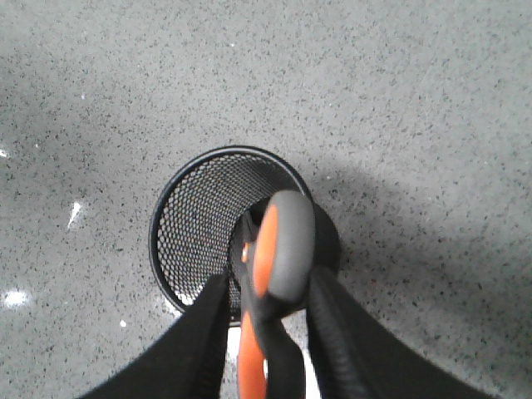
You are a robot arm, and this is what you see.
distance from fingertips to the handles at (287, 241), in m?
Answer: Around 0.026 m to the handles at (287, 241).
